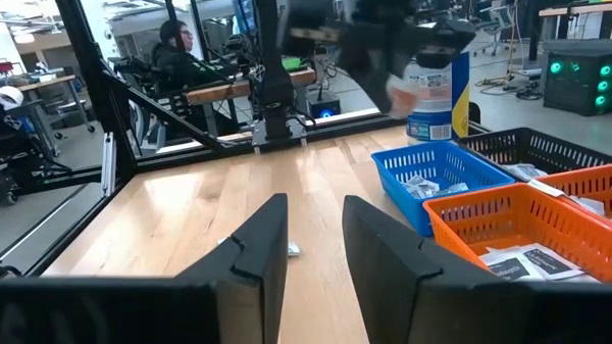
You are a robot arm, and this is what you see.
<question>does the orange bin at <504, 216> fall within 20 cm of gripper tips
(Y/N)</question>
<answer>N.</answer>
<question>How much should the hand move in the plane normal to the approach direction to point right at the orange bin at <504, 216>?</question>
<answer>Right 23.1 cm and down 12.9 cm.</answer>
